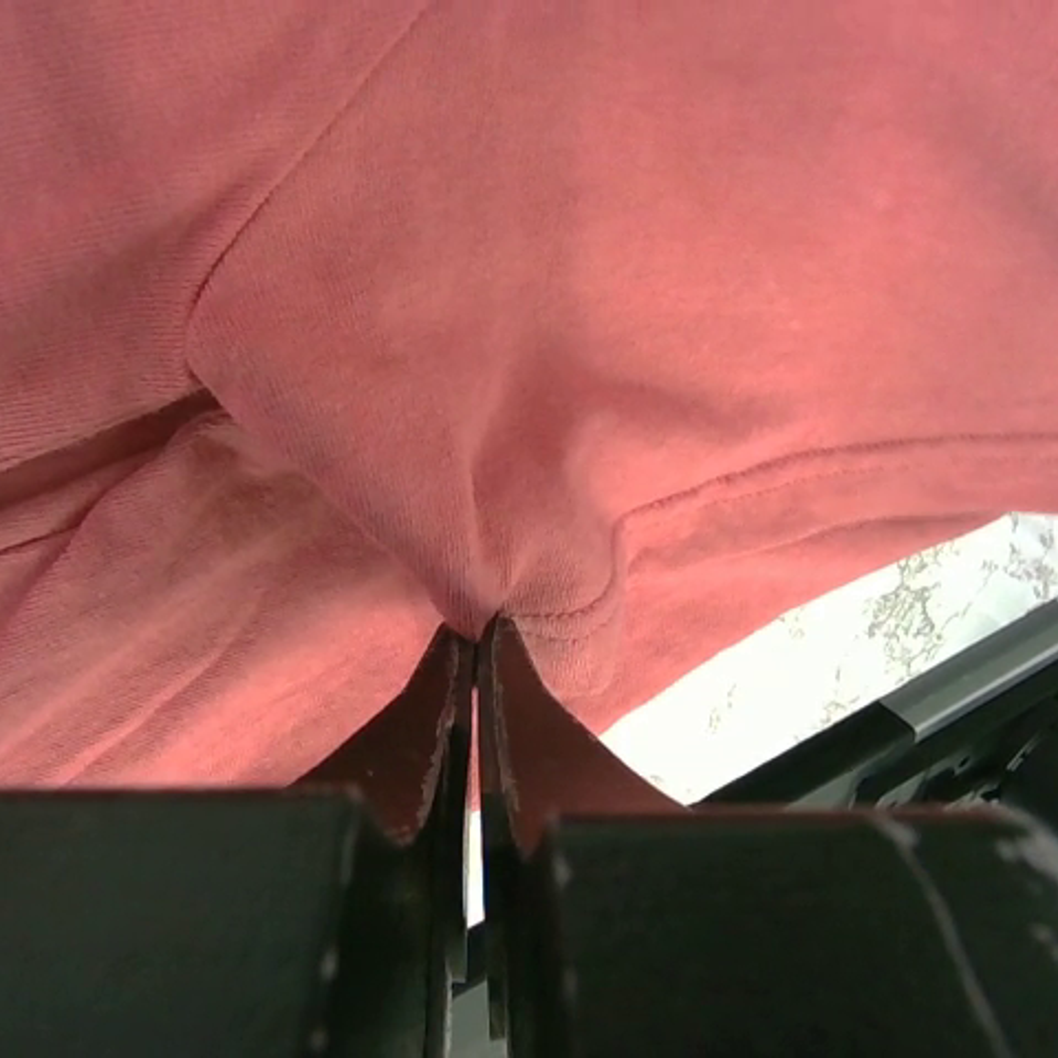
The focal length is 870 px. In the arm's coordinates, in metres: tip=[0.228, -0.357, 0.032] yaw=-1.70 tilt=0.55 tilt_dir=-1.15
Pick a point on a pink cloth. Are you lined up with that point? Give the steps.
Pink cloth: pixel (620, 325)
Going straight down, the gripper lands at: (435, 590)
Error right in the picture: about 0.033 m
Error up in the picture: about 0.047 m
Picture right, in the arm's axes = (cos(yaw), sin(yaw)) = (cos(-1.70), sin(-1.70)) = (-0.129, -0.992)
Picture up, in the arm's axes = (-sin(yaw), cos(yaw)) = (0.992, -0.129)
Move = error right * picture right + error up * picture up = 0.033 * (-0.129, -0.992) + 0.047 * (0.992, -0.129) = (0.042, -0.039) m
Goal = tip + move = (0.228, -0.357) + (0.042, -0.039) = (0.270, -0.396) m
Length of the move = sqrt(0.042^2 + (-0.039)^2) = 0.057 m
Lined up (within 0.02 m)? 0.057 >= 0.02, so no
